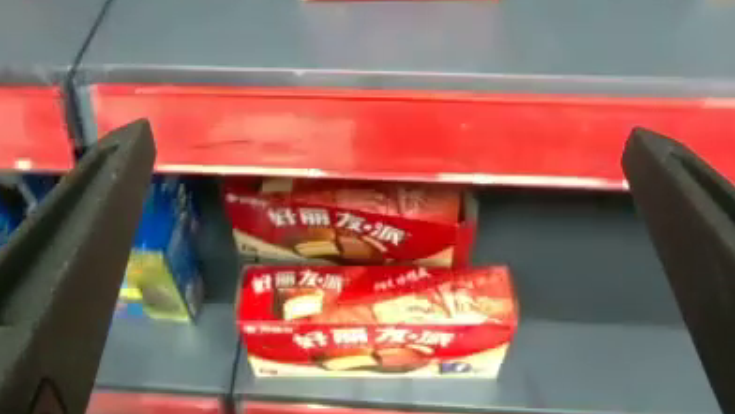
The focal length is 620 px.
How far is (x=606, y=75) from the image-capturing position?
265 mm

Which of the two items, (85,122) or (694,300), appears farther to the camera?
(85,122)

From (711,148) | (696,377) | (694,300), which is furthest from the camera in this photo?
(696,377)

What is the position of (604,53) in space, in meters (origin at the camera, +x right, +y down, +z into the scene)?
(0.106, -0.069, 0.274)

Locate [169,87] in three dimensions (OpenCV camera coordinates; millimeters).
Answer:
(-91, -55, 275)

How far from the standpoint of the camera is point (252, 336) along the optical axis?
54.9 cm

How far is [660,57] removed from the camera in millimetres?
272

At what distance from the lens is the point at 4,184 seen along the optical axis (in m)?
0.61

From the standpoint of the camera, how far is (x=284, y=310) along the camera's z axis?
1.756 feet

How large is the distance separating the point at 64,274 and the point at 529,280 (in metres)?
0.63

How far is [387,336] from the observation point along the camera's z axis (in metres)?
0.55

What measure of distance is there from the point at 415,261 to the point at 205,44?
0.40 meters

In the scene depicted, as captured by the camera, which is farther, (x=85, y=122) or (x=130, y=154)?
(x=85, y=122)

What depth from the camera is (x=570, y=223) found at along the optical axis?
0.71 m

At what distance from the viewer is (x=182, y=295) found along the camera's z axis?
1.990 ft

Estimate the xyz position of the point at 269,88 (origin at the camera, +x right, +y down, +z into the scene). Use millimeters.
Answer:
(-44, -53, 269)

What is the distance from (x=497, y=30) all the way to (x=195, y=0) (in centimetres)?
15.2

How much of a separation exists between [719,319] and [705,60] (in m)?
0.21

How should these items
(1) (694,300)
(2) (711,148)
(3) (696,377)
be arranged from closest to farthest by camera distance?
(1) (694,300) < (2) (711,148) < (3) (696,377)

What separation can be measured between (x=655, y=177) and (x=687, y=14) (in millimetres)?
221

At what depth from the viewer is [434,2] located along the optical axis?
29.9 centimetres

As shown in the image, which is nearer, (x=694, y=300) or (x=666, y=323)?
(x=694, y=300)

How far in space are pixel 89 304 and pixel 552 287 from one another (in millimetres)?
631
